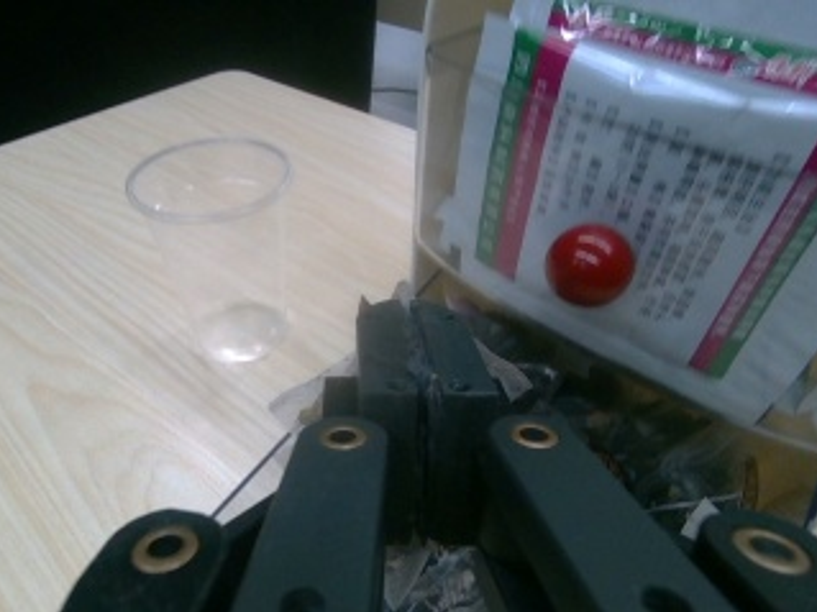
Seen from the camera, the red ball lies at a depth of 0.11 m.
